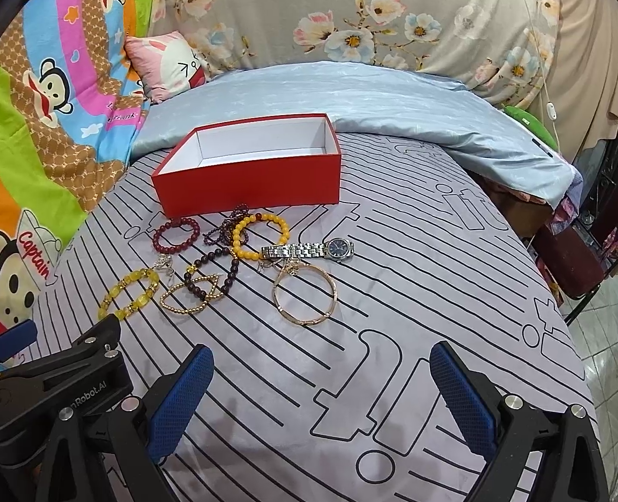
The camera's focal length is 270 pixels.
**I need the actual distance from the surface at column 538, row 197 to the surface at column 429, row 423, not the on-screen one.**
approximately 60.6 centimeters

**quick check: the surface at column 352, row 452 or the surface at column 413, row 122 closer to cam?**
the surface at column 352, row 452

**From where this photo was taken, how far away is the surface at column 429, row 423?**
approximately 14.7 centimeters

